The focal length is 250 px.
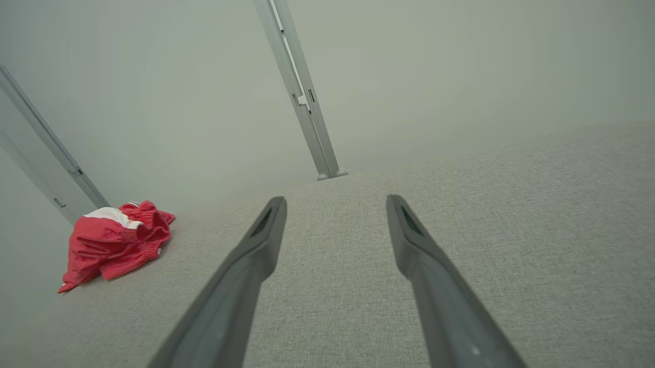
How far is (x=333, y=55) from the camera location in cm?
65.1

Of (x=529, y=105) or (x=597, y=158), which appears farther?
(x=529, y=105)

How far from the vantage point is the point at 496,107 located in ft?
2.13

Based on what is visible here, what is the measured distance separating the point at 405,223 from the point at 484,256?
0.638 ft

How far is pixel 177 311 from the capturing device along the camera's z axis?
296mm

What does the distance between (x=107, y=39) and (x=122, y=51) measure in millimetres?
55

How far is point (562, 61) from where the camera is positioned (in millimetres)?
573

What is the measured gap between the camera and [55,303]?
41.3 centimetres

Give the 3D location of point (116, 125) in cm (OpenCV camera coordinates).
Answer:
(-74.4, -20.3, 86.8)

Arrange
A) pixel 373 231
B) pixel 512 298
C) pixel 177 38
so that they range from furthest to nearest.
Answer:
1. pixel 177 38
2. pixel 373 231
3. pixel 512 298

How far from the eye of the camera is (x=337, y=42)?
634 millimetres

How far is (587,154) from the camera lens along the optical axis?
0.32 metres

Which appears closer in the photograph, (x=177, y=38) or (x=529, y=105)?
(x=529, y=105)

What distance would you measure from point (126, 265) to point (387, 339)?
435mm

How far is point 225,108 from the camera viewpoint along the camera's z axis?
0.77 meters

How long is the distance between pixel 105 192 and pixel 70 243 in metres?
0.81

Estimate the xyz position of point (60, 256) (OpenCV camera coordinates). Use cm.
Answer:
(-82.7, 22.9, 74.3)

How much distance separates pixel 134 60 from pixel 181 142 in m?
0.27

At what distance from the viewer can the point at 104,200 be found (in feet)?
3.50

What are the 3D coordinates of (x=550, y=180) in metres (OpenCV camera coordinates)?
(0.270, -0.003, 0.297)

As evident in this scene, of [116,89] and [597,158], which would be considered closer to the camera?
[597,158]

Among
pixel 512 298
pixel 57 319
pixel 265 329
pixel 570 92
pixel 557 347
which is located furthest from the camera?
pixel 570 92

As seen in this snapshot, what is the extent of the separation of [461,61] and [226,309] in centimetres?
73.3
